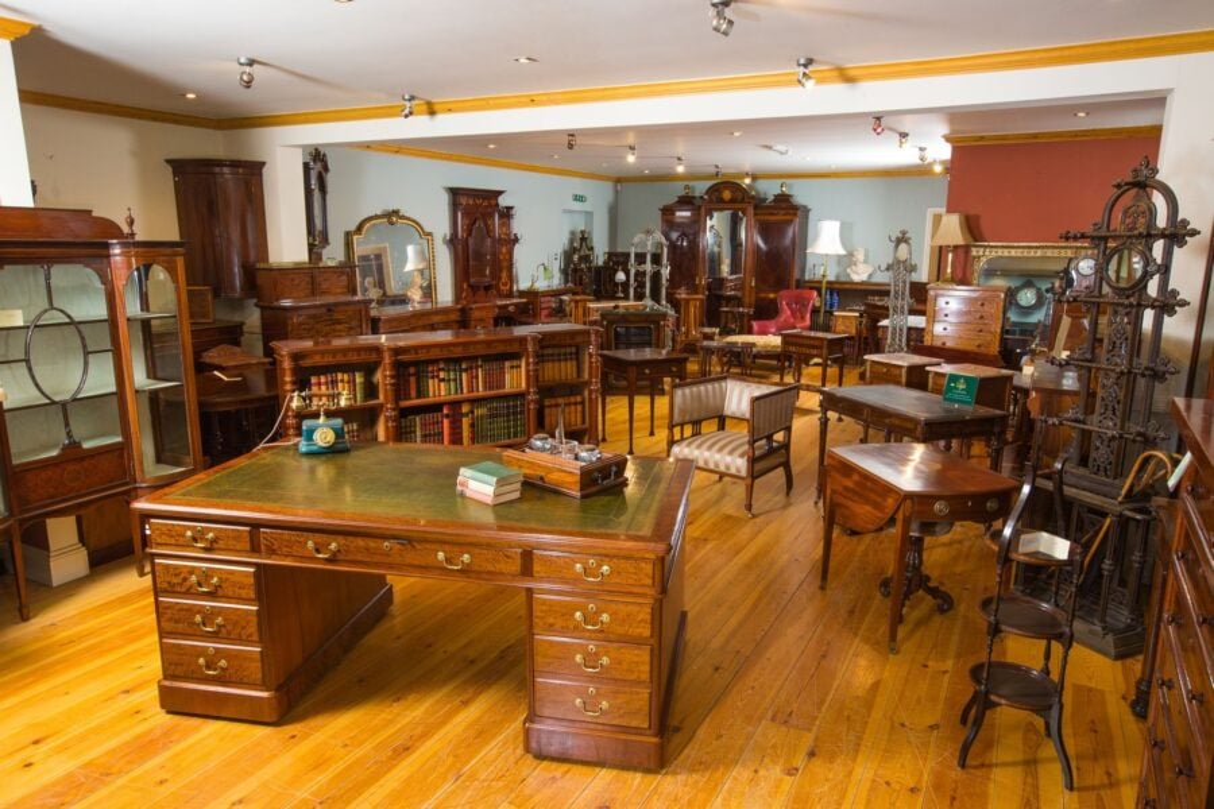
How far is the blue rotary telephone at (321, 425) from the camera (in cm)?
347.1
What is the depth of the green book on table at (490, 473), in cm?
290.2
